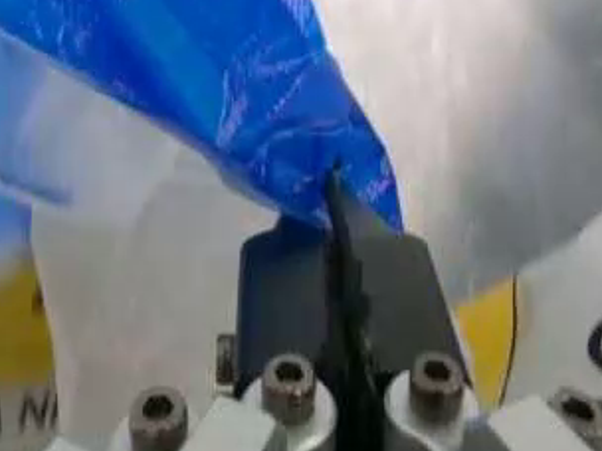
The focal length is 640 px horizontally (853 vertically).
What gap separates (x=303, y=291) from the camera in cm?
11.6

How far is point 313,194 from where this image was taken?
0.446 feet

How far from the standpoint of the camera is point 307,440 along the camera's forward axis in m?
0.09

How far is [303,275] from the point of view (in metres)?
0.12
